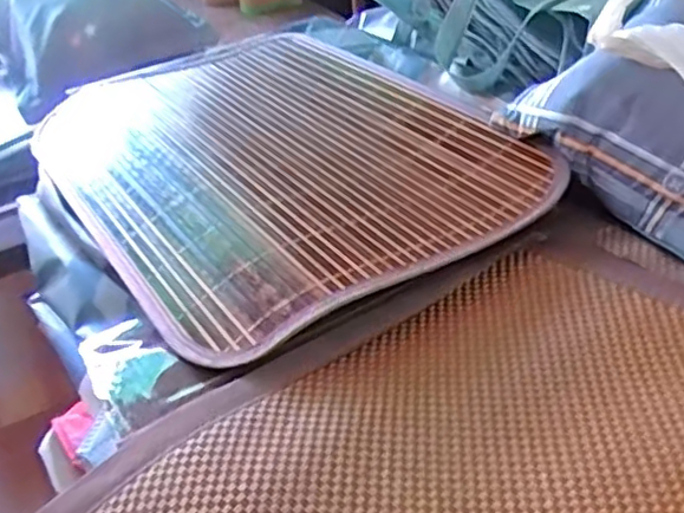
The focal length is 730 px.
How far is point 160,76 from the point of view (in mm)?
1047

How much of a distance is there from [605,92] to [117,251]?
479 mm

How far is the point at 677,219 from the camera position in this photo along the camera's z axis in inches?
24.72

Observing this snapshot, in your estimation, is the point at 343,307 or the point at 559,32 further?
the point at 559,32

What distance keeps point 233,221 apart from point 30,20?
1.154 m

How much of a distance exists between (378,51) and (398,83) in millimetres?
100

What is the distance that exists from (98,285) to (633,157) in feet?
1.815

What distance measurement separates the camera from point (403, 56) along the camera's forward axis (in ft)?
3.219

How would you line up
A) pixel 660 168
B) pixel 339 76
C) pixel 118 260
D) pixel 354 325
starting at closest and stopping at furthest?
pixel 354 325, pixel 660 168, pixel 118 260, pixel 339 76

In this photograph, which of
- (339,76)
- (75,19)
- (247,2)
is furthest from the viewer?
(247,2)

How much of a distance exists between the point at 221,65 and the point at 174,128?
10.20 inches

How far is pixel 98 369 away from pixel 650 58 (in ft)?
1.663

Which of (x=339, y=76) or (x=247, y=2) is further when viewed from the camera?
(x=247, y=2)

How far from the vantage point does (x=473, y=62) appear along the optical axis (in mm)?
886

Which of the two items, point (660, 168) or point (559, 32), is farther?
point (559, 32)

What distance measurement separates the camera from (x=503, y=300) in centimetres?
59.9

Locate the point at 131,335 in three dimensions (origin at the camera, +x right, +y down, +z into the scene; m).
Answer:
(-0.179, 0.067, 0.626)

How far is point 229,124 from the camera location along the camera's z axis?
3.081 feet

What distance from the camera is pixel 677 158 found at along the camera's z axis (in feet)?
2.049

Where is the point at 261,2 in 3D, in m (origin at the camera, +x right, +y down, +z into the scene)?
(-0.274, -0.864, 2.493)

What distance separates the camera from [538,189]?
2.170ft

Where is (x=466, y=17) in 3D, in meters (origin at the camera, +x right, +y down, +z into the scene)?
(0.149, -0.287, 0.870)

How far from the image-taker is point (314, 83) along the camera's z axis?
1027 mm
